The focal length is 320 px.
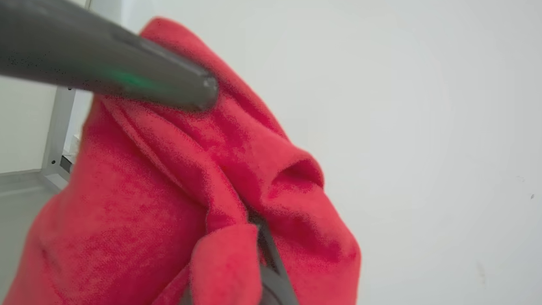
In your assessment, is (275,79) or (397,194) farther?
(275,79)

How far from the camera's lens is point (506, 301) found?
1.873ft

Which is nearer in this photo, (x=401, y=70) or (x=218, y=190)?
(x=218, y=190)

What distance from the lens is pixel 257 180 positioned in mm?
91

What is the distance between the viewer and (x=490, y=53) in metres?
0.58

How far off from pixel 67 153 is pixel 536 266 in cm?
108.4

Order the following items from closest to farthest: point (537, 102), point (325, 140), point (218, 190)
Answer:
1. point (218, 190)
2. point (537, 102)
3. point (325, 140)

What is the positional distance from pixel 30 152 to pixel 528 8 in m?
1.07

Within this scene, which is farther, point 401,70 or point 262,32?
point 262,32

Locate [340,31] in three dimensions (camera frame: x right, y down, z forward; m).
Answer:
(0.136, -0.239, 0.691)

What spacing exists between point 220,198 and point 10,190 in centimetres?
92.8

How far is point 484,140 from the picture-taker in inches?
23.19

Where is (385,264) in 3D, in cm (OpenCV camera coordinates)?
(24.2, 23.4, 66.0)

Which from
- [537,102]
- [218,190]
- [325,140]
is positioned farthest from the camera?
[325,140]

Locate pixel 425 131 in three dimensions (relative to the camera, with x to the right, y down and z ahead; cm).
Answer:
(28.7, -3.7, 62.8)

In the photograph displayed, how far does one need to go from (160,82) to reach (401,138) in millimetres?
631

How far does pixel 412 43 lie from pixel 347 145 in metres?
0.22

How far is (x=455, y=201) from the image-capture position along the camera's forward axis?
0.61 m

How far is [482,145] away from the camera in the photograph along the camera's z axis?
1.938 ft

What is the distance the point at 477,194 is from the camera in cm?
59.3

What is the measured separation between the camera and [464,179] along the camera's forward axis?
1.973 feet

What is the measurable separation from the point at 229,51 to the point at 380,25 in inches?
13.21

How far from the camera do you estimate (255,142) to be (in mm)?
93
